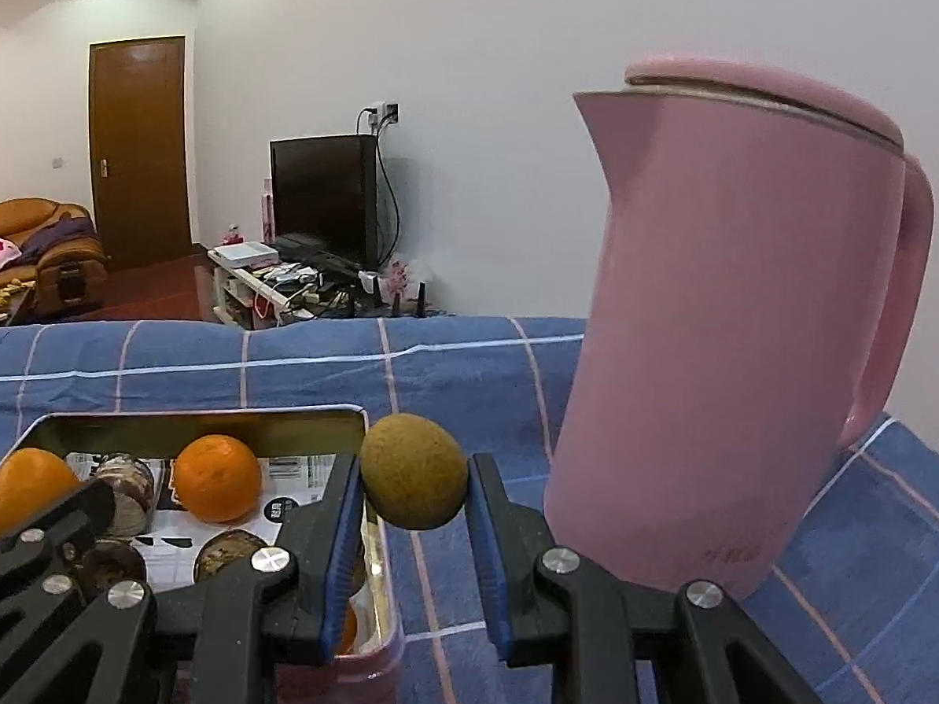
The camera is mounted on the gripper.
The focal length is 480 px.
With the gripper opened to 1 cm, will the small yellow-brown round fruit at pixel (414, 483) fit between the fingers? No
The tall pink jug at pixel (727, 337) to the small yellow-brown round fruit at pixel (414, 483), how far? 10 cm
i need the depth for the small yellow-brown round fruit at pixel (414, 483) 11 cm
